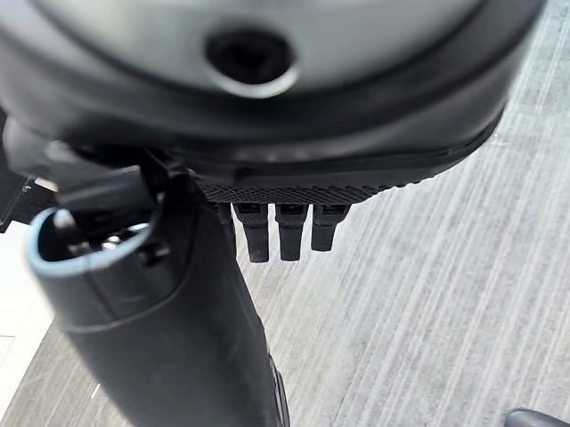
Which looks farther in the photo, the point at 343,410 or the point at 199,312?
the point at 343,410

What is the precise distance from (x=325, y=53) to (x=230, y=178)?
0.040 m

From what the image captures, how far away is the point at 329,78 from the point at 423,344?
547 millimetres

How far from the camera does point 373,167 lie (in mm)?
73

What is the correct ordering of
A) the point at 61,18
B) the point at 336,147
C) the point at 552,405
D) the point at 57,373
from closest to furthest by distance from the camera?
the point at 61,18
the point at 336,147
the point at 552,405
the point at 57,373

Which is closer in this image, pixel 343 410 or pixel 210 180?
pixel 210 180

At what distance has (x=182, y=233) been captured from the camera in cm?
5.6

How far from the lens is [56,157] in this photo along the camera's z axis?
0.054 meters

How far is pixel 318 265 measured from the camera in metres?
0.599

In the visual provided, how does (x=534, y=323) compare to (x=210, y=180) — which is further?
(x=534, y=323)

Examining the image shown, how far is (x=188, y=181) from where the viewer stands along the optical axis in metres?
0.065

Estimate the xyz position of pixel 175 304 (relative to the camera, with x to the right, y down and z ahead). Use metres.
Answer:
(-0.021, 0.016, 0.053)

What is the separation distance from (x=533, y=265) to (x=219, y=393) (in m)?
0.587

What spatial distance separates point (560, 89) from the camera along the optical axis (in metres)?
0.527

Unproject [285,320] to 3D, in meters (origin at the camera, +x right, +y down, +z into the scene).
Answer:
(0.003, 0.215, 0.588)

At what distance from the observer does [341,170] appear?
0.241ft

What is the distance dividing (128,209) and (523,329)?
1.935 ft

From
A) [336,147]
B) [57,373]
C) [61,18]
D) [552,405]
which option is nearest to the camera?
[61,18]

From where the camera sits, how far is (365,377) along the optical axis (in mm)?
497

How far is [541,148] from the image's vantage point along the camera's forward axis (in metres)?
0.505

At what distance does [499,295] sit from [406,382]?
218 millimetres

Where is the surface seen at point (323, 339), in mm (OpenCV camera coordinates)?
(81, 238, 546)
